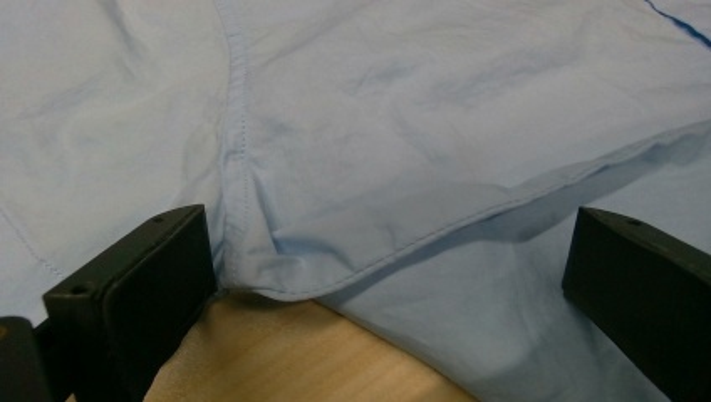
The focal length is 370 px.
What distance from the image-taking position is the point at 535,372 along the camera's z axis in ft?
0.27

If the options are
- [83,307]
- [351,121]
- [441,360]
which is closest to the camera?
[83,307]

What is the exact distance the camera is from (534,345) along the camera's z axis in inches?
3.25

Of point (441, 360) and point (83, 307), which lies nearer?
point (83, 307)

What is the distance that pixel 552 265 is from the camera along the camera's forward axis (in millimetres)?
90

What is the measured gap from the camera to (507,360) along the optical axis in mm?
82

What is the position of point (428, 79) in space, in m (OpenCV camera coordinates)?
(0.024, -0.040, 0.119)

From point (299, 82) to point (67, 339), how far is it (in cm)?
9.0

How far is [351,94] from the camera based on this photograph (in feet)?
0.38

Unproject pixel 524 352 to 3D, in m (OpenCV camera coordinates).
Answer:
(0.038, 0.034, 0.082)

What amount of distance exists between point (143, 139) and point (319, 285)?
0.07 m

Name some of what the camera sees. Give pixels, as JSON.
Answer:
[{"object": "wooden table", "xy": [294, 359]}, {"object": "folded blue shirt", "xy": [403, 126]}]

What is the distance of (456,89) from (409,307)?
73mm

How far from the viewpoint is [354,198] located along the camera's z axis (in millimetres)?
96

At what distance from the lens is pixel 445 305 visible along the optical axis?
0.279 feet

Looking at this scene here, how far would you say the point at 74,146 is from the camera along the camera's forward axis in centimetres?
10.4

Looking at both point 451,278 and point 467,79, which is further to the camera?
point 467,79
